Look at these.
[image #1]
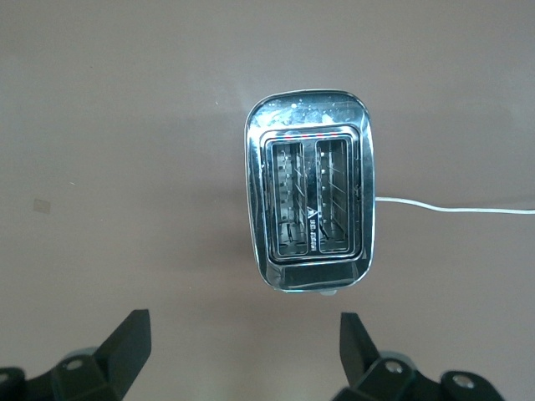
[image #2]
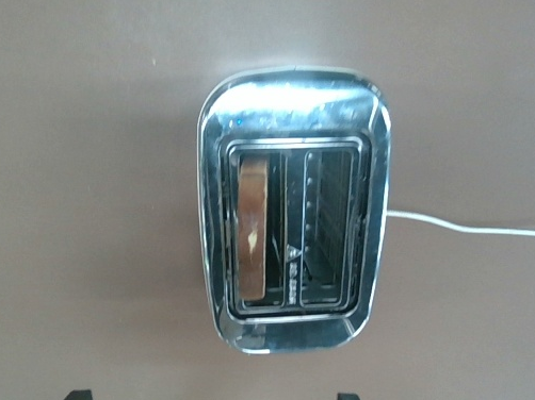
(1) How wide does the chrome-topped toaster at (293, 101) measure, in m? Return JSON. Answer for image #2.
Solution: {"value_m": 0.156}
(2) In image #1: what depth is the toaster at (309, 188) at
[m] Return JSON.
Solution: {"value_m": 0.395}
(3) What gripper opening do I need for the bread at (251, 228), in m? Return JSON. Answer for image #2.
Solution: {"value_m": 0.023}
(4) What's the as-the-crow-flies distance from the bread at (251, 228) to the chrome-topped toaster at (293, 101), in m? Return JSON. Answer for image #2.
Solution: {"value_m": 0.104}
